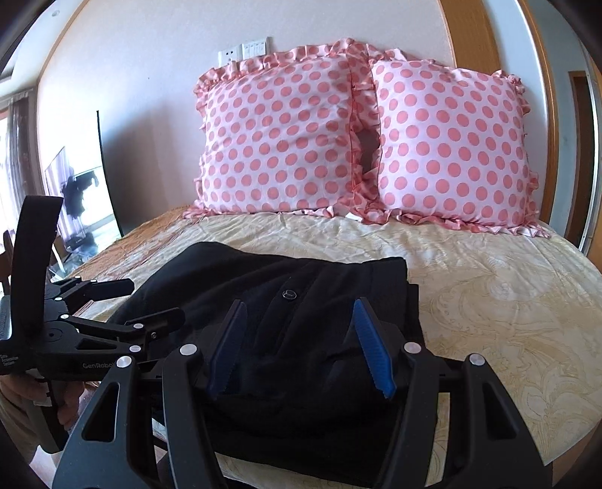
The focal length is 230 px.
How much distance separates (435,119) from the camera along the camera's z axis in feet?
1.125

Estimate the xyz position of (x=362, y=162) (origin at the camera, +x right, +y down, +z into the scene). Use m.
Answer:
(0.149, -0.197, 0.520)

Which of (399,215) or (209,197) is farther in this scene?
(209,197)

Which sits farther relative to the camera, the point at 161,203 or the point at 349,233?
the point at 161,203

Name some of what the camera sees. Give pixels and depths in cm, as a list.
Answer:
- wall [151,75]: 56.8 cm

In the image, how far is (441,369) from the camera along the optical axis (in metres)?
0.064

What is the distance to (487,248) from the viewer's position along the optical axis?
305mm

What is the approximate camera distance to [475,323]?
0.181 meters

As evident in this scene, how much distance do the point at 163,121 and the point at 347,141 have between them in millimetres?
665

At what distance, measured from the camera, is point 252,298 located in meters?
0.220

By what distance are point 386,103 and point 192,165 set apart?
627 millimetres

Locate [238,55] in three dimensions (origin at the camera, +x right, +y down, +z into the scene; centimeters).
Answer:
(-18.0, -54.9, 48.9)

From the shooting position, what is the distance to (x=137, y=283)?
12.29 inches

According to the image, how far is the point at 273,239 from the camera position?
0.407 metres

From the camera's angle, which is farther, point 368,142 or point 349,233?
point 368,142

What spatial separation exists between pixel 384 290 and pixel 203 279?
19.7 centimetres

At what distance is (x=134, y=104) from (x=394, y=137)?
966 millimetres

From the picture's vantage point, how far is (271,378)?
13.9 centimetres
